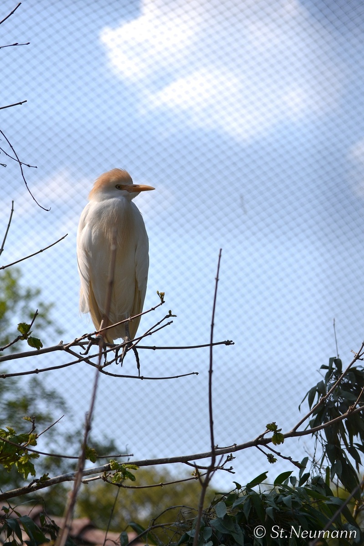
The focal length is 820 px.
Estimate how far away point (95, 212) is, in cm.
169.8
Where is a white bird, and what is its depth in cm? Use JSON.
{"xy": [98, 254], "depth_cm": 167.9}
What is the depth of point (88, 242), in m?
1.683
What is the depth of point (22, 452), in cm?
111.8
